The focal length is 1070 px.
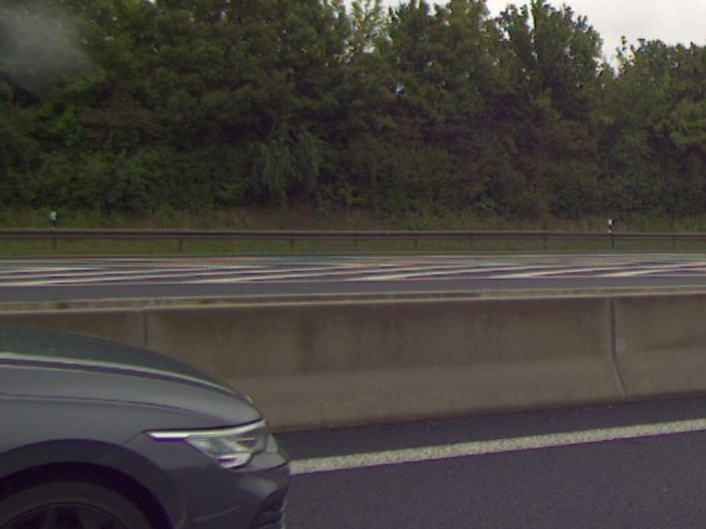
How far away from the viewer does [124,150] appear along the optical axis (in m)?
41.7

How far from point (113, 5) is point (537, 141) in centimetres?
2052

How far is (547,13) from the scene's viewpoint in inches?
2139

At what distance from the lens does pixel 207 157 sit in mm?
43288

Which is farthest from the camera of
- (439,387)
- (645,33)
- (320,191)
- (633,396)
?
(645,33)

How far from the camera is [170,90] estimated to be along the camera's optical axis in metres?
41.8

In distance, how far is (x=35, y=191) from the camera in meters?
40.4

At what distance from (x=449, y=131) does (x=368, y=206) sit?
586cm

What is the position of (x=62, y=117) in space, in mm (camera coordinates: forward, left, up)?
(40940, 10207, 5151)

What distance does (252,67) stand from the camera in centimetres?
4283

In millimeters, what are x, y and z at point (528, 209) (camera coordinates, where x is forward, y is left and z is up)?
(51062, -8480, 2534)

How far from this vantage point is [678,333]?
8461 millimetres

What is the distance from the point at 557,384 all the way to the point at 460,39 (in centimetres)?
4357

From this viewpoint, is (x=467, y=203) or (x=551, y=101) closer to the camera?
(x=467, y=203)

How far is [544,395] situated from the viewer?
7843 mm

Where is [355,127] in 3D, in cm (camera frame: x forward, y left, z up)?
(4826, -21, 591)

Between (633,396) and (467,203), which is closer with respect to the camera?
(633,396)

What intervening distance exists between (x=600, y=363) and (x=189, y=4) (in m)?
38.1

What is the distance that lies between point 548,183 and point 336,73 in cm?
1210

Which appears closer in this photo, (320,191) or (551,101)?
(320,191)

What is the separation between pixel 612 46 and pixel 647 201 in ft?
32.7

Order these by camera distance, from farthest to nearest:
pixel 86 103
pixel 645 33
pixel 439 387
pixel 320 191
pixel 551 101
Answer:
pixel 645 33 → pixel 551 101 → pixel 320 191 → pixel 86 103 → pixel 439 387

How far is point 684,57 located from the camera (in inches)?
2285
